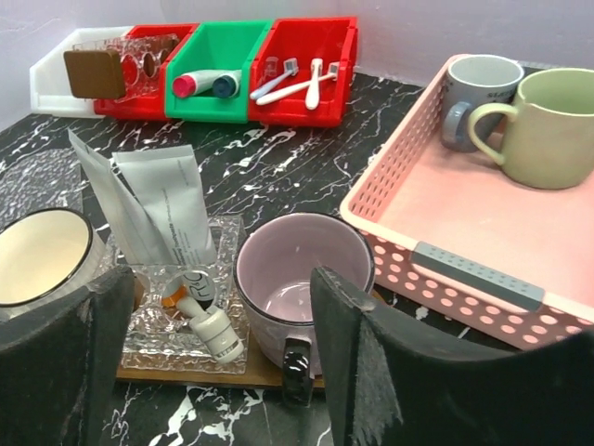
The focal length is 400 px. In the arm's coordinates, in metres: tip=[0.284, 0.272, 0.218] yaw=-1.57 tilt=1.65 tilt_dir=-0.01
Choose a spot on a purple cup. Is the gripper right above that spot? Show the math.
Purple cup: at (302, 242)
Where the gripper would land: (277, 443)
Error right in the picture ≈ 0.036 m
Error up in the picture ≈ 0.107 m
Picture right, in the arm's axes = (cos(yaw), sin(yaw)) = (cos(-1.57), sin(-1.57)) = (0.001, -1.000)
Picture up, in the arm's axes = (-sin(yaw), cos(yaw)) = (1.000, 0.001)
Move = error right × picture right + error up × picture up = 0.036 × (0.001, -1.000) + 0.107 × (1.000, 0.001) = (0.107, -0.036) m
New position = tip + move = (0.284, 0.272) + (0.107, -0.036) = (0.391, 0.236) m
Length of the move = √(0.107² + (-0.036)²) = 0.113 m
Lined up (within 0.02 m)? 0.113 ≥ 0.02, so no
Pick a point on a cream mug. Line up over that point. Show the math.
Cream mug: at (572, 104)
Where the gripper would land: (277, 443)
Error right in the picture ≈ 0.318 m
Error up in the picture ≈ 0.262 m
Picture right, in the arm's axes = (cos(yaw), sin(yaw)) = (cos(-1.57), sin(-1.57)) = (0.001, -1.000)
Picture up, in the arm's axes = (-sin(yaw), cos(yaw)) = (1.000, 0.001)
Move = error right × picture right + error up × picture up = 0.318 × (0.001, -1.000) + 0.262 × (1.000, 0.001) = (0.262, -0.318) m
New position = tip + move = (0.284, 0.272) + (0.262, -0.318) = (0.546, -0.046) m
Length of the move = √(0.262² + (-0.318)²) = 0.412 m
Lined up to begin with (within 0.02 m)? 0.412 ≥ 0.02, so no
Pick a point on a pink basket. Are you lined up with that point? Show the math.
Pink basket: at (510, 255)
Where the gripper would land: (277, 443)
Error right in the picture ≈ 0.223 m
Error up in the picture ≈ 0.140 m
Picture right, in the arm's axes = (cos(yaw), sin(yaw)) = (cos(-1.57), sin(-1.57)) = (0.001, -1.000)
Picture up, in the arm's axes = (-sin(yaw), cos(yaw)) = (1.000, 0.001)
Move = error right × picture right + error up × picture up = 0.223 × (0.001, -1.000) + 0.140 × (1.000, 0.001) = (0.140, -0.223) m
New position = tip + move = (0.284, 0.272) + (0.140, -0.223) = (0.424, 0.049) m
Length of the move = √(0.140² + (-0.223)²) = 0.263 m
Lined up (within 0.02 m)? 0.263 ≥ 0.02, so no
